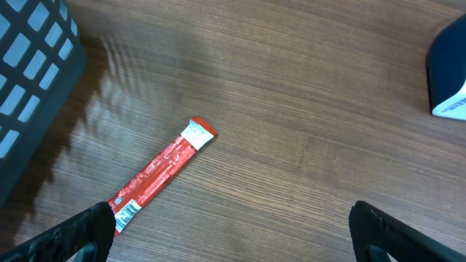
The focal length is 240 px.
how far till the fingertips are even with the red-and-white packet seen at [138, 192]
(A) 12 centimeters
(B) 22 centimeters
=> (A)
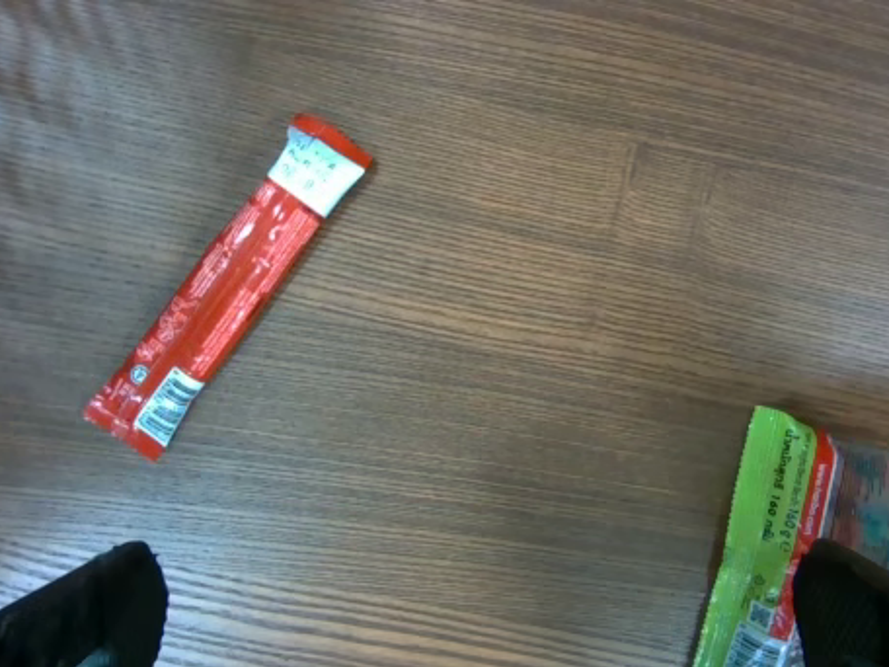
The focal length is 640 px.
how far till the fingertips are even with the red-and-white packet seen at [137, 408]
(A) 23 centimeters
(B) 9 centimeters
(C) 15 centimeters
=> (C)
